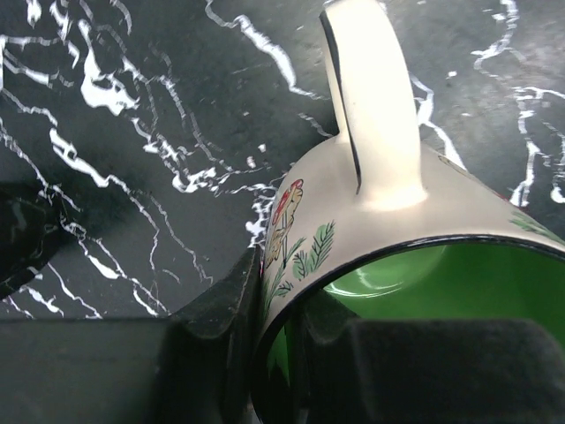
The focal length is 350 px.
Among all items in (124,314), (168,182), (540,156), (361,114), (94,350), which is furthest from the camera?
(124,314)

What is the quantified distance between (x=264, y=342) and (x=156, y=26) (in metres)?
0.194

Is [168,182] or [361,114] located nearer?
[361,114]

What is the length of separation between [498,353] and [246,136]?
0.195 m

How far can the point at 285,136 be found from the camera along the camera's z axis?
208 mm

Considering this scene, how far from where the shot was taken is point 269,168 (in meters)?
0.217

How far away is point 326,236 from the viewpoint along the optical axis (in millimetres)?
91

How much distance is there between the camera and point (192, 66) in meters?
0.205

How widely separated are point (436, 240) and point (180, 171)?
0.186 metres

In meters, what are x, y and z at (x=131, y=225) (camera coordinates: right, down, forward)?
(-0.104, 0.008, 0.247)

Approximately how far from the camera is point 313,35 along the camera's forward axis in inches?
7.42

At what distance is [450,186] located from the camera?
0.094 meters

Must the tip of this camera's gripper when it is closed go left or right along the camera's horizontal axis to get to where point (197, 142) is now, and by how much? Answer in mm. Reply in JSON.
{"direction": "left", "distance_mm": 48}

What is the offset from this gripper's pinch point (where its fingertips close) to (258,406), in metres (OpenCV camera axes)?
(-0.003, 0.038, -0.048)

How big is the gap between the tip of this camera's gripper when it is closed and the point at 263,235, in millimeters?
83

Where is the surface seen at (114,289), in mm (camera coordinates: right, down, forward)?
(-126, 59, 269)

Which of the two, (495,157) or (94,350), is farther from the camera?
(495,157)

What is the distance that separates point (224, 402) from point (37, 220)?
0.232m

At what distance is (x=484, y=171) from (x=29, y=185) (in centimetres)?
30.5

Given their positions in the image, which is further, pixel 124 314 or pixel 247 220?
pixel 124 314

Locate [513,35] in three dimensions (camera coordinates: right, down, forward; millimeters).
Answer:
(120, -90, 173)

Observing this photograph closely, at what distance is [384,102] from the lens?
0.251ft

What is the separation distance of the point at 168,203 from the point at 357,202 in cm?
17.4

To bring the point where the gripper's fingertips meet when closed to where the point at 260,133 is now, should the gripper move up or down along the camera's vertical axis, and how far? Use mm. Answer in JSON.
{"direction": "up", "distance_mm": 68}

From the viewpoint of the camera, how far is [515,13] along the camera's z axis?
0.556 feet

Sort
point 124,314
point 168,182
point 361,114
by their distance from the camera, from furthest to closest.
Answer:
1. point 124,314
2. point 168,182
3. point 361,114

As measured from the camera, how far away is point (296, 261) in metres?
0.094
